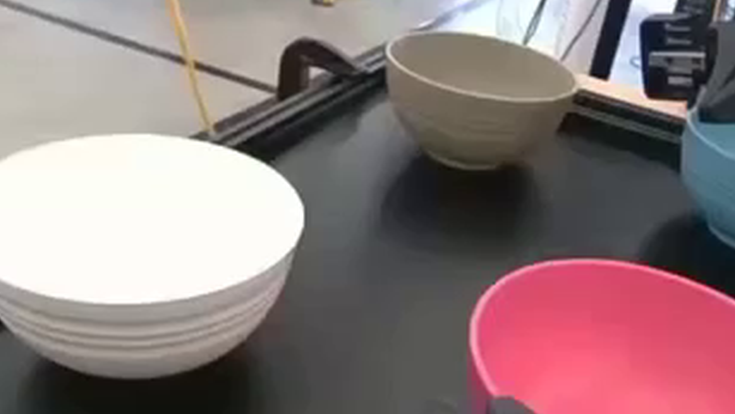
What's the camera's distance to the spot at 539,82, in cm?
63.3
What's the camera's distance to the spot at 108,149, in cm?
40.9
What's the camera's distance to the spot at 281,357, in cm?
38.6
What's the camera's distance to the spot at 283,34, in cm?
338.5
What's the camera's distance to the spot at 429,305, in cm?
44.1
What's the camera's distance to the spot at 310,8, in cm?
377.3
